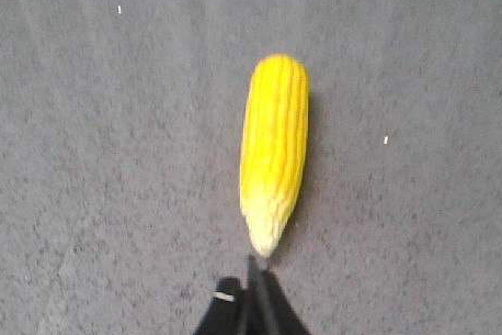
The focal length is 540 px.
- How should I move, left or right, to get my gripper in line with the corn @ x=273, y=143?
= right
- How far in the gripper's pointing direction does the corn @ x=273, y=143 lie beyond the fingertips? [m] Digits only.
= 0.259
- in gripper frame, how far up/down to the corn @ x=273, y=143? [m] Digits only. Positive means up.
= -0.044
